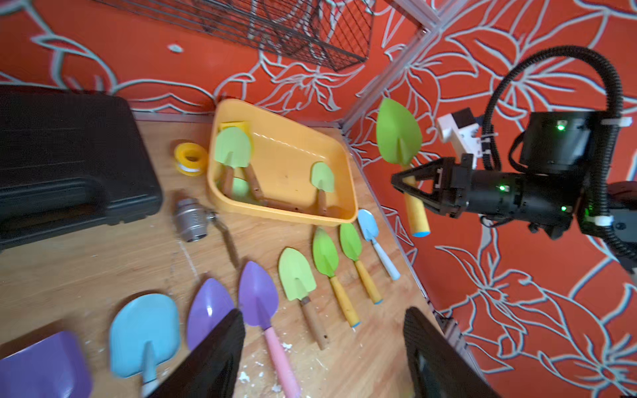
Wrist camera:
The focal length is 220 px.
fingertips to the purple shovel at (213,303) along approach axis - 18.4 centimetres
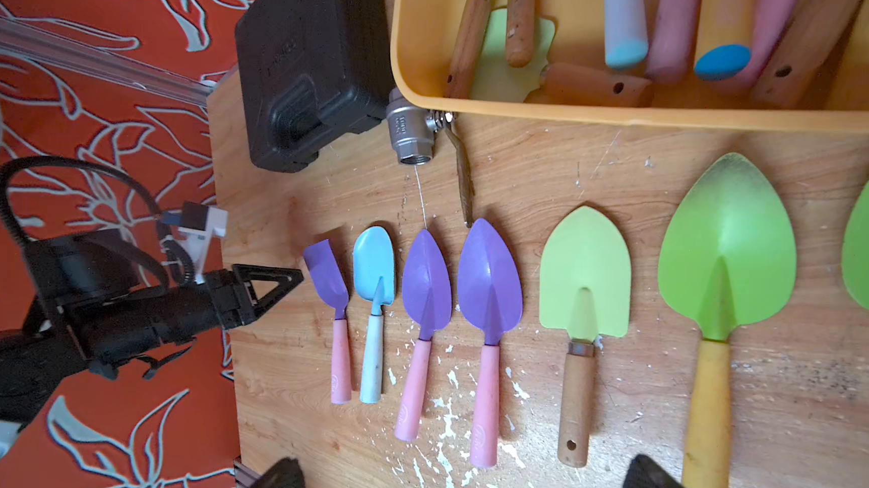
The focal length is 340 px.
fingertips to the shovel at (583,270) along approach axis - 19.0 centimetres
